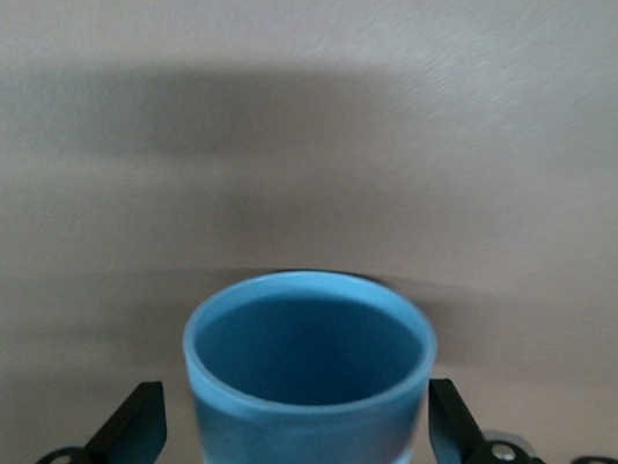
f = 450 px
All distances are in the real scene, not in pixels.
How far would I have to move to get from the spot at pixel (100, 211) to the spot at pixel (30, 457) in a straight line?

Around 5.0 in.

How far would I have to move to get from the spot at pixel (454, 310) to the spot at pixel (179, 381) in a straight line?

Around 4.6 in.

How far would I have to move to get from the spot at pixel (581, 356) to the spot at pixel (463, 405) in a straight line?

Around 3.2 in.

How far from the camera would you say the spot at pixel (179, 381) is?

Around 7.5 in.

